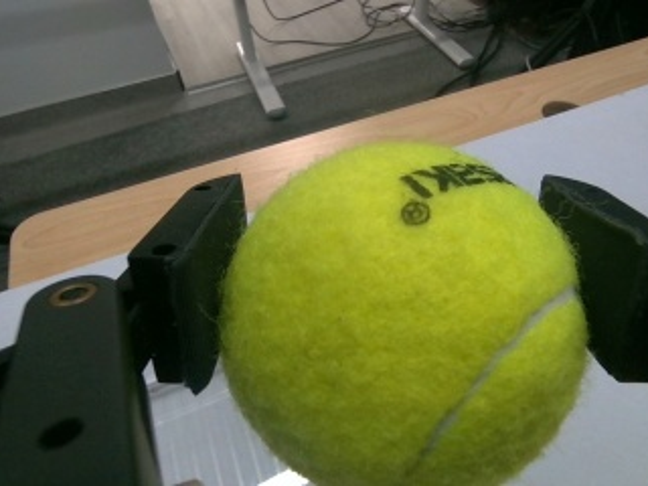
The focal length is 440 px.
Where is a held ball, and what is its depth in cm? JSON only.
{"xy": [403, 312], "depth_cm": 6.6}
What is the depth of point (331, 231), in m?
0.072
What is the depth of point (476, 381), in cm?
6.6
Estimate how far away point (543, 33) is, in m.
1.811
